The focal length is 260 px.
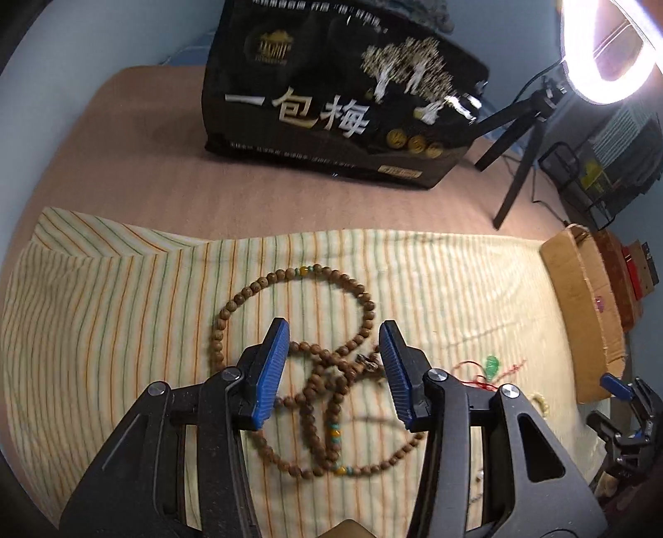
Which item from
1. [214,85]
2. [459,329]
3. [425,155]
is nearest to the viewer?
[214,85]

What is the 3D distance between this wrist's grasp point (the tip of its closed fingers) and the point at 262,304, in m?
0.05

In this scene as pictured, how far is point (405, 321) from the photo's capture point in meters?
0.17

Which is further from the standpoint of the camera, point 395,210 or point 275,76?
point 395,210

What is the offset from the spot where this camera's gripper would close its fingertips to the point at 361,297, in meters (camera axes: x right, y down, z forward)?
(0.020, -0.010, 0.041)

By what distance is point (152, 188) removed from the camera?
0.16 metres

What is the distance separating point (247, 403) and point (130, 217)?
165mm

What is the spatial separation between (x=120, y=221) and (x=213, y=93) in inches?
4.62

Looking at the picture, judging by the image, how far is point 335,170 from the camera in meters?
0.22

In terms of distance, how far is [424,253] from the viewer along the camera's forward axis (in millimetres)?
209

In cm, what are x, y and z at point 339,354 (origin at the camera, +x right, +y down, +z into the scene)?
(0.4, 5.8, 15.0)

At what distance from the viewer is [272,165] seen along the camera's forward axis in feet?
0.68

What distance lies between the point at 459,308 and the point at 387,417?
0.11 meters

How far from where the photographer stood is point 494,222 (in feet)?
0.92

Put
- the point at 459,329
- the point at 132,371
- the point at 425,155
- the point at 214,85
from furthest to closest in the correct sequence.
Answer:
the point at 425,155 → the point at 459,329 → the point at 214,85 → the point at 132,371

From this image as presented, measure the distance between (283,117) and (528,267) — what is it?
32.3cm

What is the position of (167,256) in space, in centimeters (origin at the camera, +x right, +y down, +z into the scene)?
(-10.7, -0.3, 14.1)

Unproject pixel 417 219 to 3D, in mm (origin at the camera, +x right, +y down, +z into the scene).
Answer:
(81, -40, 231)

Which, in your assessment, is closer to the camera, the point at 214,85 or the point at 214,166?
the point at 214,85

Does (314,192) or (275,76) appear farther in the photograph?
(314,192)

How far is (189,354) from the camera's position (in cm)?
12.3

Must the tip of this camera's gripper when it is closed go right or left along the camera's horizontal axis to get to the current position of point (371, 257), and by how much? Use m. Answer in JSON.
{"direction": "right", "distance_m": 0.030}

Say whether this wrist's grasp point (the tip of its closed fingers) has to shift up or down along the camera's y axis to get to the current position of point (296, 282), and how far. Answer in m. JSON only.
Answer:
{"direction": "up", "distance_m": 0.021}

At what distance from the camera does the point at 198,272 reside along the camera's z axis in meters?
0.14

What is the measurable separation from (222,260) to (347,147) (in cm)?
13.2

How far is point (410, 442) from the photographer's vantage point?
134mm

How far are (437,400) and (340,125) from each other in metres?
0.19
